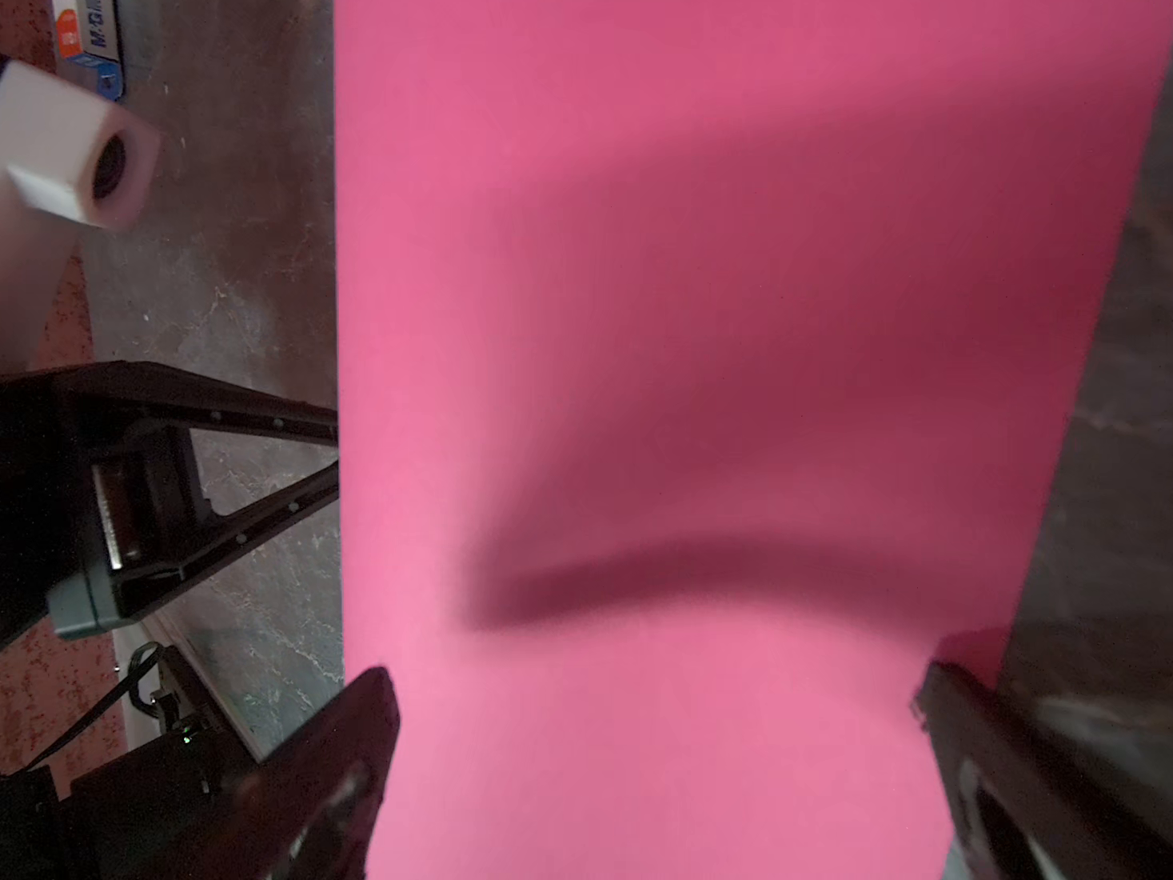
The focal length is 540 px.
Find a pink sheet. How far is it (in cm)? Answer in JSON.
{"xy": [737, 177], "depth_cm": 8.7}
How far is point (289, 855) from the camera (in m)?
0.069
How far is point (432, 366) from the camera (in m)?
0.117
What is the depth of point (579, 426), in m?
0.103
